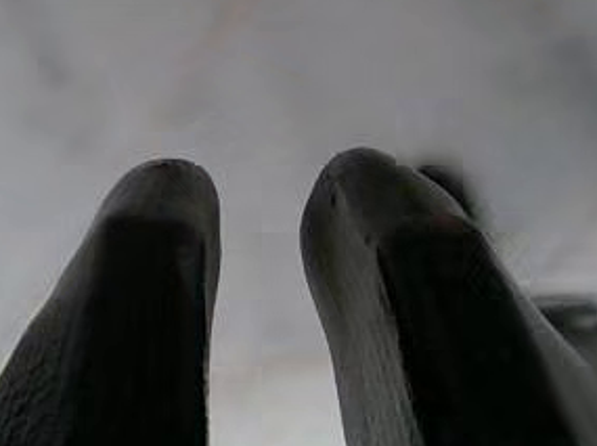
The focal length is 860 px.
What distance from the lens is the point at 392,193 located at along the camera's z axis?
0.274ft

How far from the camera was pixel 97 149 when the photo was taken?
0.74 meters

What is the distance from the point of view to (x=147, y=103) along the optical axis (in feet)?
2.38

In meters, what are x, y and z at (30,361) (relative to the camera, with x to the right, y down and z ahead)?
(-0.022, 0.011, 0.068)

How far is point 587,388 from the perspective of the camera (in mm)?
69

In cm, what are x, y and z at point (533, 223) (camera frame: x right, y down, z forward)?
(17.1, -0.1, 65.6)

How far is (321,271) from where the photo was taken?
0.10 m

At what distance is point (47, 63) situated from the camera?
0.75m

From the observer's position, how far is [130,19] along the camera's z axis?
2.411 ft

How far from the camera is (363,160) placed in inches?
3.70

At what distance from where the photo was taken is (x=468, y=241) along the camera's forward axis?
0.08 metres

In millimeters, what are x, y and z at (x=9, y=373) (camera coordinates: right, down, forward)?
(-24, 13, 70)
